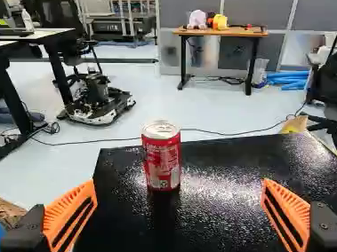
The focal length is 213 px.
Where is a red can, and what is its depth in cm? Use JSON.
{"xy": [162, 158], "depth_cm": 30.9}
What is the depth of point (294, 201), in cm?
14.6
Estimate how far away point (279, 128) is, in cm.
203.4
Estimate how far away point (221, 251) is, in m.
0.268
